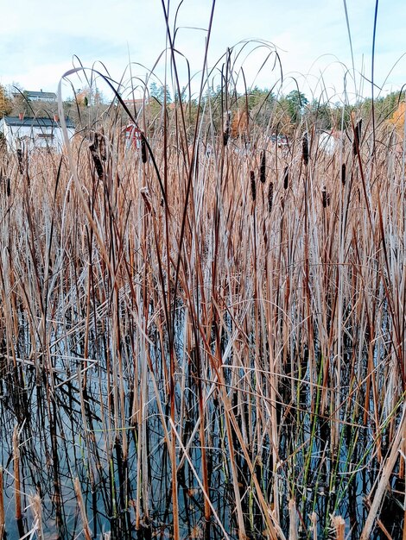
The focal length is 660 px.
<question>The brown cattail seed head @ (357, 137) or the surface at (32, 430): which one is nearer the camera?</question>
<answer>the brown cattail seed head @ (357, 137)</answer>
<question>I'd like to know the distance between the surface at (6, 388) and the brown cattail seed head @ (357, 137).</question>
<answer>~2.29 m</answer>
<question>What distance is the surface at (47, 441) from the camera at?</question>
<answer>~3.21 m</answer>
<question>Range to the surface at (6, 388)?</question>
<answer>~3.59 m</answer>
